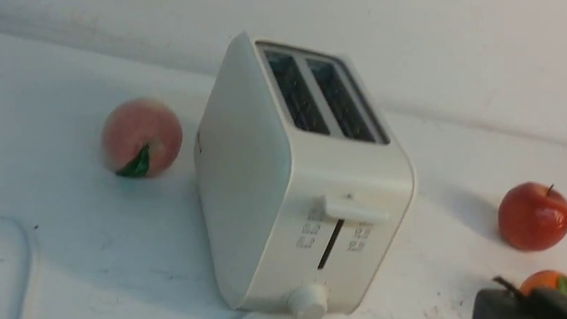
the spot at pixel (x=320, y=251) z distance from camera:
19.8 in
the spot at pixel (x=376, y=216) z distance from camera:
19.1 in
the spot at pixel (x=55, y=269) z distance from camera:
19.7 in
